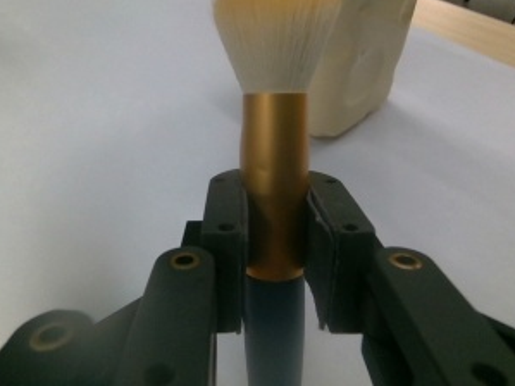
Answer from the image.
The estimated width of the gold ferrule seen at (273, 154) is 1.3 cm.
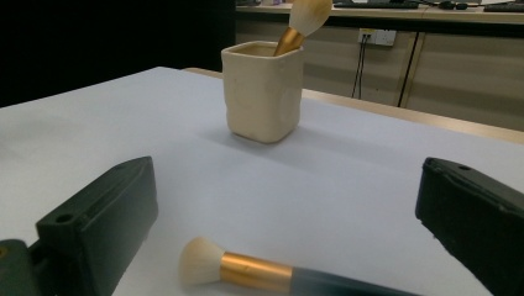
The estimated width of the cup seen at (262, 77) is 9.4 cm.
